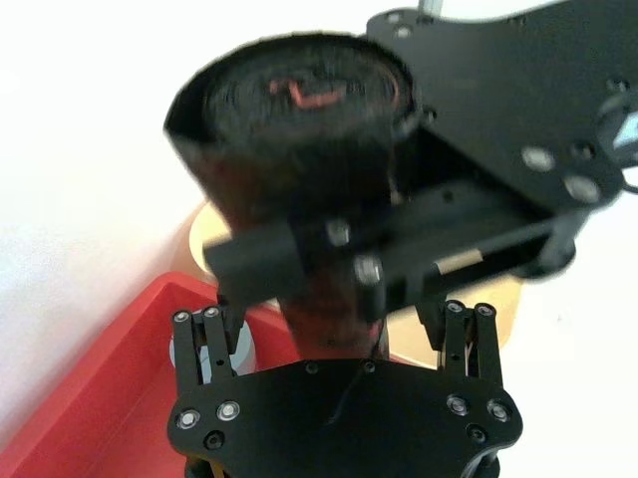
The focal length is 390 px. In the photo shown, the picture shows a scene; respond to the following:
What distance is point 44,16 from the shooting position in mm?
184

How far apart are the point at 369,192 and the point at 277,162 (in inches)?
0.79

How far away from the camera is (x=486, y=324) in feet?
0.41

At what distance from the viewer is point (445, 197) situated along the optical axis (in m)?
0.08

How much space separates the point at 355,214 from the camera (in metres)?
0.07

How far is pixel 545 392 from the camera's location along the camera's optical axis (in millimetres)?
294

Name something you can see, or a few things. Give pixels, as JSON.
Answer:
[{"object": "bag", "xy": [300, 139]}]

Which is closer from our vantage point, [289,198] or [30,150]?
[289,198]

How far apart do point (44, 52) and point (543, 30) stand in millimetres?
213

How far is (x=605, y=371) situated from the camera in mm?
305

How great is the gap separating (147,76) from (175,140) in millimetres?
216

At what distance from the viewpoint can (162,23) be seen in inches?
9.69

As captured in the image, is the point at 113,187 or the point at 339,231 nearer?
the point at 339,231

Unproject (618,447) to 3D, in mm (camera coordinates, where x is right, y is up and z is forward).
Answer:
(208, -144, 270)

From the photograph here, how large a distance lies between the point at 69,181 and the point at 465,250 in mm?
225

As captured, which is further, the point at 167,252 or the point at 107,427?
the point at 167,252

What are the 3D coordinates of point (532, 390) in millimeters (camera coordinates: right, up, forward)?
(163, -115, 295)

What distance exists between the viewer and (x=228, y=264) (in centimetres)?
6.6
